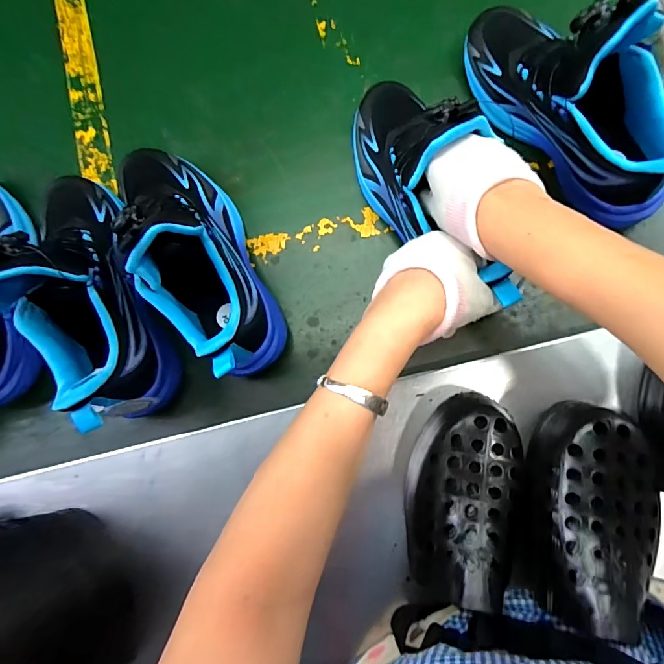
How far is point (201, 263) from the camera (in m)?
0.337
